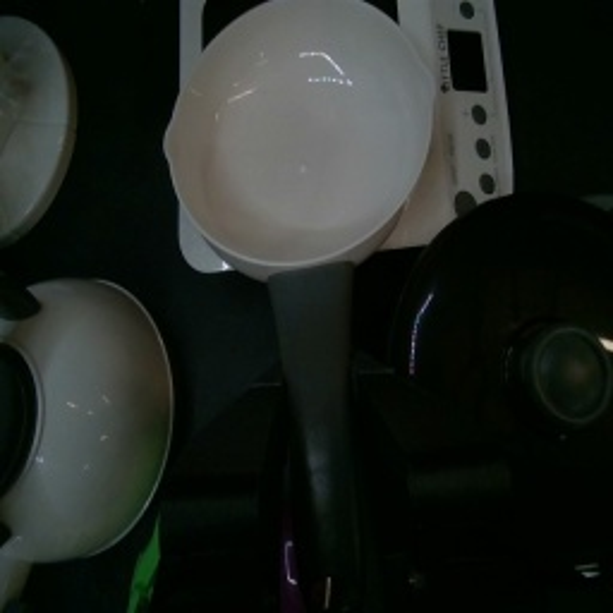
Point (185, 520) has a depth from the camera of 6.9 centimetres.
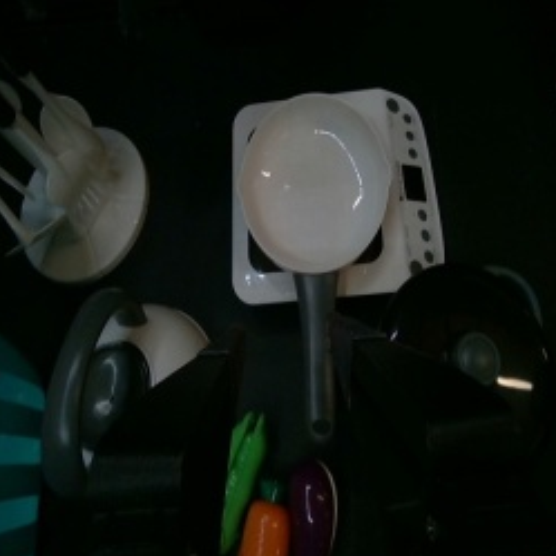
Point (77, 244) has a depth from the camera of 32.9 centimetres.
